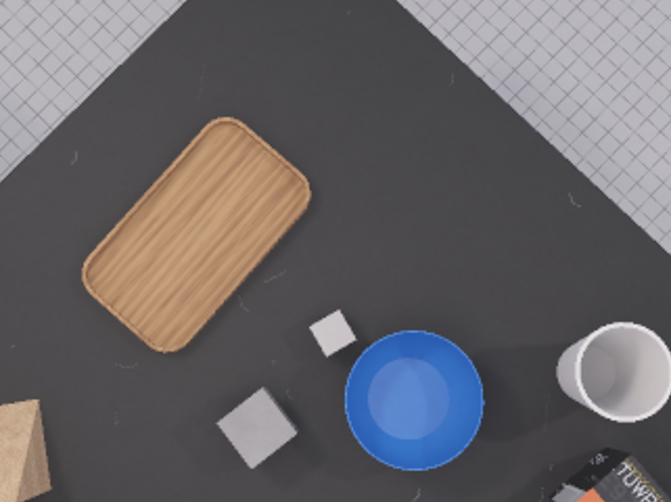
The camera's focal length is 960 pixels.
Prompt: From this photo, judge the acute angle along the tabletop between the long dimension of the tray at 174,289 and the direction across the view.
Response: Approximately 49°

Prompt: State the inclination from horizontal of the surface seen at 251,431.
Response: Approximately 0°

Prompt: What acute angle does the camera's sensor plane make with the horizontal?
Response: Approximately 8°

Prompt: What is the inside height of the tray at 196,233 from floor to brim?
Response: Approximately 10 mm

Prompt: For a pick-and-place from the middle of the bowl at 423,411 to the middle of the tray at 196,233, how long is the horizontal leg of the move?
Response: Approximately 219 mm

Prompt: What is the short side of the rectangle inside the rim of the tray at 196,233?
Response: Approximately 102 mm

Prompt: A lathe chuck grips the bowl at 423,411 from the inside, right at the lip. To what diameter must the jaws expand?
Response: Approximately 104 mm

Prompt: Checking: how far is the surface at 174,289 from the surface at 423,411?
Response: Approximately 227 mm

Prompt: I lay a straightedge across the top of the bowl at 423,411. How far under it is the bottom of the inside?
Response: Approximately 46 mm

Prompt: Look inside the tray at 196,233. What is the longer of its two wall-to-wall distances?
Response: Approximately 182 mm

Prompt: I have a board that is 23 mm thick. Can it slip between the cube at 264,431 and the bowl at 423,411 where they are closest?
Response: Yes

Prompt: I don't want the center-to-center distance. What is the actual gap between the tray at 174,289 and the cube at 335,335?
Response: Approximately 67 mm

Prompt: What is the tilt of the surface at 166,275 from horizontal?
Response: Approximately 0°

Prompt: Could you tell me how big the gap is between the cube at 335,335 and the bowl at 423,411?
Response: Approximately 14 mm

